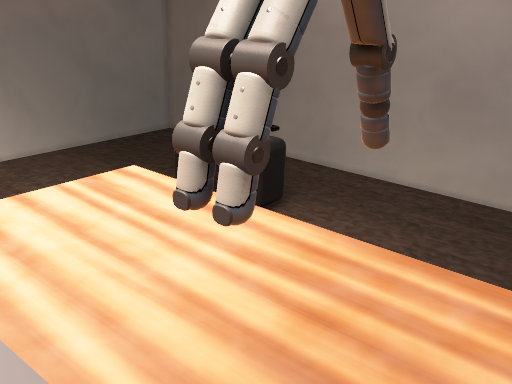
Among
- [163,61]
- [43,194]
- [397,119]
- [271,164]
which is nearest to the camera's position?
[43,194]

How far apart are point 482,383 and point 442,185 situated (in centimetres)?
271.0

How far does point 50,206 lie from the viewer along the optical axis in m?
0.53

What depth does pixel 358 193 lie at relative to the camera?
2.82 metres

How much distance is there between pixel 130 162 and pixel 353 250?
2.95m

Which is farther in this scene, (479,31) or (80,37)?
(80,37)

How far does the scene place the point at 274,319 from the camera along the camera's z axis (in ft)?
1.15

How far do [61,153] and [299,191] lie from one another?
173.0 centimetres

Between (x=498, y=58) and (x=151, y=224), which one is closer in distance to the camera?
(x=151, y=224)

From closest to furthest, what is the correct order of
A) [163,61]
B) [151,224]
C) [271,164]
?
[151,224] → [271,164] → [163,61]

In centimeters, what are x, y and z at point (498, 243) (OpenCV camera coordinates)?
(112.5, 23.9, 224.8)

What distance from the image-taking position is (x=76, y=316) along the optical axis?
1.131ft

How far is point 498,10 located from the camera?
7.955 ft

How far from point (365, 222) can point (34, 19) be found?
2436mm

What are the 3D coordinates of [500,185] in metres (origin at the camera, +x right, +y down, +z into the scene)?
(1.325, -0.035, 2.626)

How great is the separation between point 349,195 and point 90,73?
2.08 meters

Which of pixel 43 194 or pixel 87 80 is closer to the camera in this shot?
pixel 43 194

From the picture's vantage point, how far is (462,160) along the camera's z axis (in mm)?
2720

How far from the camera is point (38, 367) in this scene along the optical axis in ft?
0.97

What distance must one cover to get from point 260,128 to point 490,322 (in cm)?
27.1

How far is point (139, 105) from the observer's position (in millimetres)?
3918

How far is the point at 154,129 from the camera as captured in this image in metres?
4.10

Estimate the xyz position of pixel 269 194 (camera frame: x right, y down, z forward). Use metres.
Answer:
(0.070, 0.013, 2.515)
